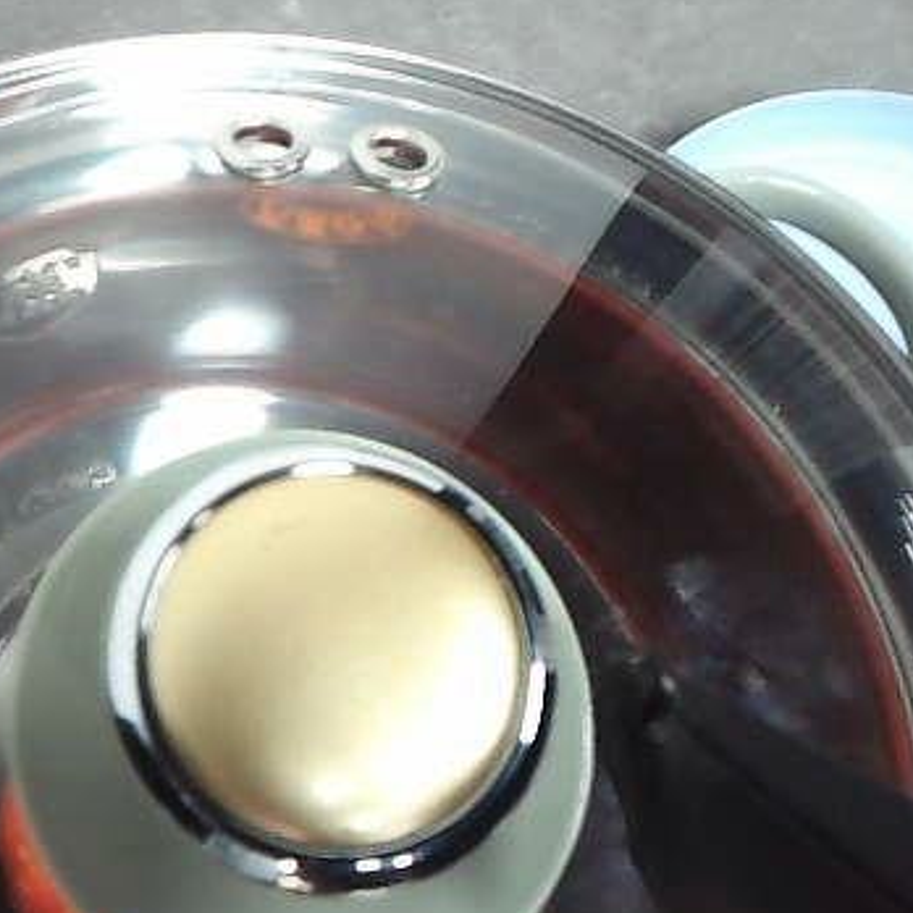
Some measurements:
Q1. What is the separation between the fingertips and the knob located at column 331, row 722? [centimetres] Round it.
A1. Distance is 2cm.

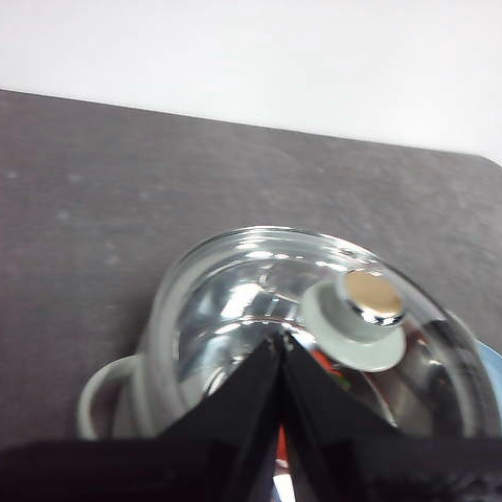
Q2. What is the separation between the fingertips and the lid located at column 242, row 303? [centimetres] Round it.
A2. Distance is 24cm.

